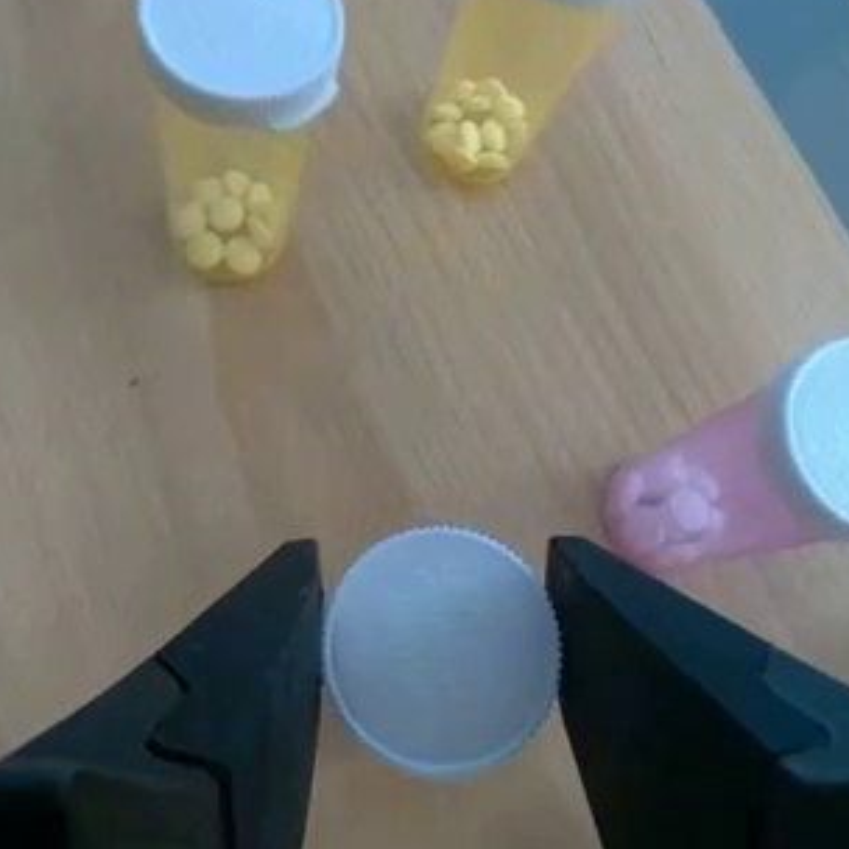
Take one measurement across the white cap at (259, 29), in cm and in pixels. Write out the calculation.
Actual size ~ 2.5 cm
Endpoints: (142, 19), (342, 36)
Size in pixels = sqrt((342 - 142)**2 + (36 - 19)**2) = 201 px
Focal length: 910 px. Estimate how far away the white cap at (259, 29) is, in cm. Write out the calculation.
Depth = focal length * actual size / size in pixels = 910 * 2.5 / 201 = 11.3 cm
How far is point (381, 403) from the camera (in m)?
0.169
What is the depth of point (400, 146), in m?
0.183
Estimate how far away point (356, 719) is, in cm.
9.4
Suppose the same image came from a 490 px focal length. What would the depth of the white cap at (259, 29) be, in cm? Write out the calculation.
Depth = focal length * actual size / size in pixels = 490 * 2.5 / 201 = 6.1 cm
